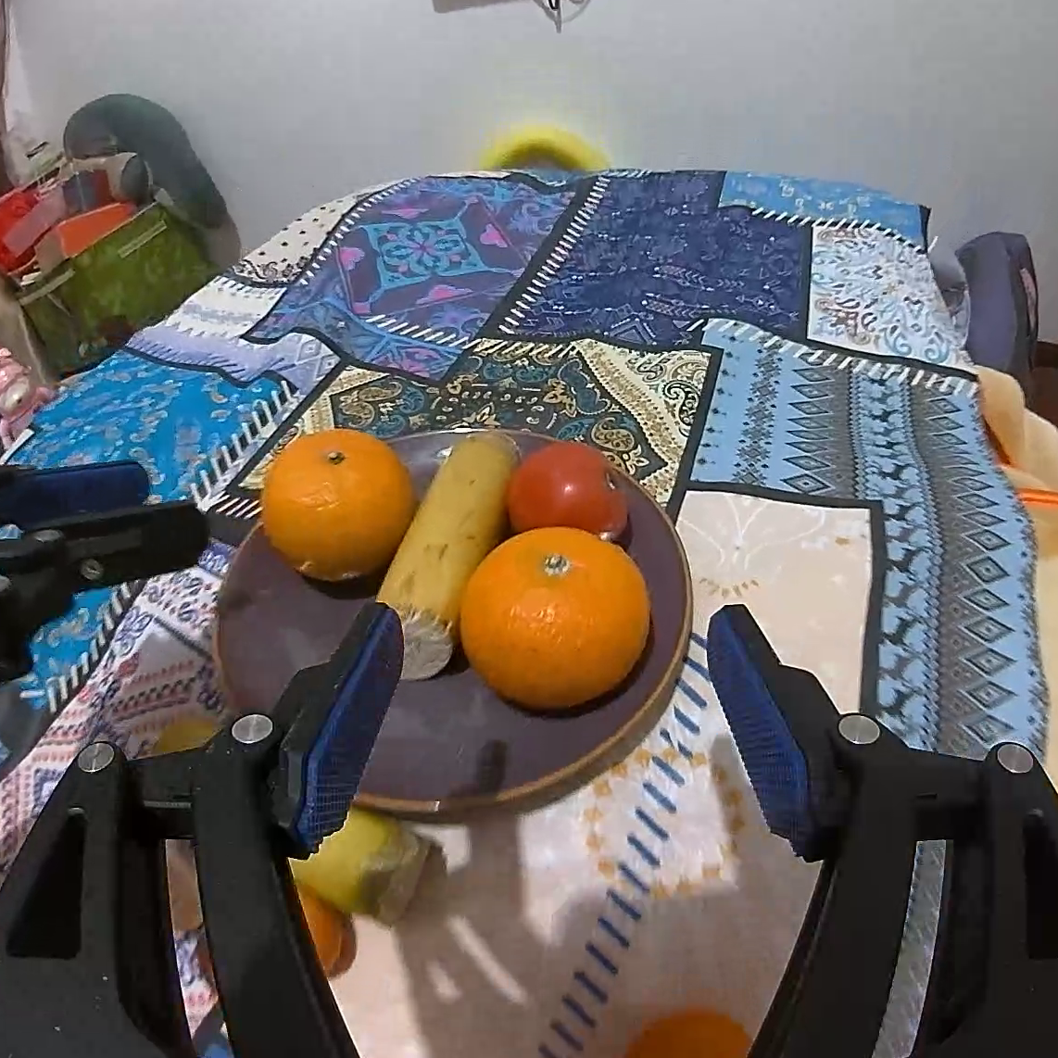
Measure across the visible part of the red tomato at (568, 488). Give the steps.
Physical size ≈ 4.5 cm
Edge pixels: (508, 485), (622, 491)
Size in pixels = √((622 − 508)² + (491 − 485)²) = 114 px
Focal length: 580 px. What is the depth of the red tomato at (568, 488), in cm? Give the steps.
Depth = focal length × physical size / size in pixels = 580 × 4.5 / 114 = 22.9 cm
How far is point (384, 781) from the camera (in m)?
0.160
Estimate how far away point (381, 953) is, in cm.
13.0
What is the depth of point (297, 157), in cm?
118.9
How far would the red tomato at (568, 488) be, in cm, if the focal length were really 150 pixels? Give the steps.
Depth = focal length × physical size / size in pixels = 150 × 4.5 / 114 = 5.9 cm
